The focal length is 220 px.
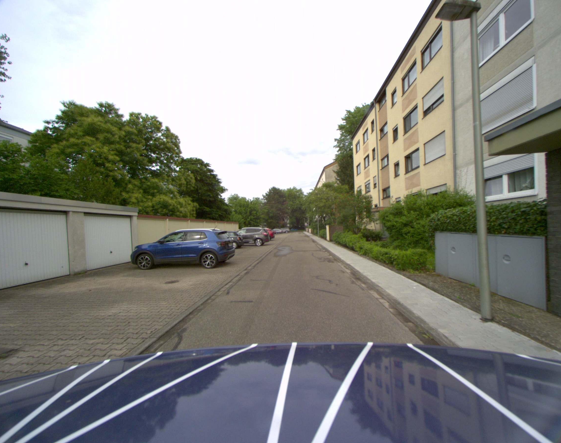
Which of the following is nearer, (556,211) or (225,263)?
(556,211)

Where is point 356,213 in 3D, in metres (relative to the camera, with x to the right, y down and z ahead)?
(4.87, -0.51, 13.91)

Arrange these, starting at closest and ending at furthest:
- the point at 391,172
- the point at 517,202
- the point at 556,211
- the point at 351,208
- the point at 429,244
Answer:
the point at 556,211, the point at 429,244, the point at 517,202, the point at 351,208, the point at 391,172

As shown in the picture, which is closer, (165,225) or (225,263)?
(225,263)

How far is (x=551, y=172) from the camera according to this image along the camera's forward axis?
276cm

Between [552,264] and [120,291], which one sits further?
[120,291]

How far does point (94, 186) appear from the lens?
16.1 m

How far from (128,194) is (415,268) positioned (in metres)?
20.4

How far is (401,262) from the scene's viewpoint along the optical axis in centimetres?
592

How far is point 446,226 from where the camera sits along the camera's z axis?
4.98 meters

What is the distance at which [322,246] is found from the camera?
17338 millimetres

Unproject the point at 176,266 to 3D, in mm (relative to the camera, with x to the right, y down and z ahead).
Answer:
(-4021, 1786, 8988)

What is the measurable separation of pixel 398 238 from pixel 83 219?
1242 centimetres

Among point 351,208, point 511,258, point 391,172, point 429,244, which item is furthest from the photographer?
point 391,172

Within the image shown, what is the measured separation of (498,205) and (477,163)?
24.8ft

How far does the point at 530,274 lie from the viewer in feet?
10.2

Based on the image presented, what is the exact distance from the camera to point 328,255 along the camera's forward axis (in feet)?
41.8

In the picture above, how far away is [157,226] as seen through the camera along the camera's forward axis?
13745mm

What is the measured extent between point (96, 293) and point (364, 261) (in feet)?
29.8

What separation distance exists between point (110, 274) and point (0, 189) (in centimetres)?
760

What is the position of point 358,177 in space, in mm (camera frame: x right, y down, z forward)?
(9814, -5372, 27303)

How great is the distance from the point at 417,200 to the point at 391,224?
72.8 inches

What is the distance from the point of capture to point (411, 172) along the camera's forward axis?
15.4 m
